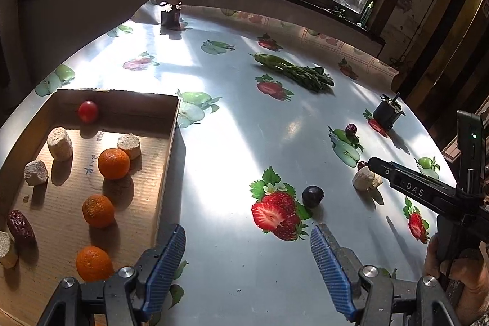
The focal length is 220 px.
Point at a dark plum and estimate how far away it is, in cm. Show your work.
Location: (313, 196)
Edge pixels: (305, 207), (318, 186)
Apparent size = sqrt((318 - 305)^2 + (207 - 186)^2) = 25 px
Physical size: about 2.8 cm
Depth = focal length * physical size / apparent size = 220 * 2.8 / 25 = 24.6 cm
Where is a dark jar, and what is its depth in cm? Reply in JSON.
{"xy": [171, 16], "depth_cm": 48.0}
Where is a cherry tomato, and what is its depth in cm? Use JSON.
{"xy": [88, 111], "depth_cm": 22.4}
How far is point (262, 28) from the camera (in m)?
0.570
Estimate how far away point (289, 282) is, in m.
0.194
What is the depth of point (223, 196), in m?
0.236
